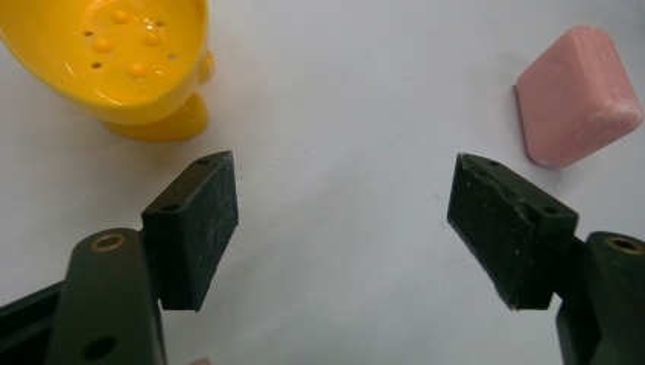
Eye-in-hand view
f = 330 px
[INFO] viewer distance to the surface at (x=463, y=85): 0.23 meters
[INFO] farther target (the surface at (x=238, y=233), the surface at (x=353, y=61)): the surface at (x=353, y=61)
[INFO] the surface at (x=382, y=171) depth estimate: 0.18 meters
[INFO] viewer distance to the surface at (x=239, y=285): 0.14 meters
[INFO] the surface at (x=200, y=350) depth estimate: 0.13 meters
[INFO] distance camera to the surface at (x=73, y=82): 0.14 meters
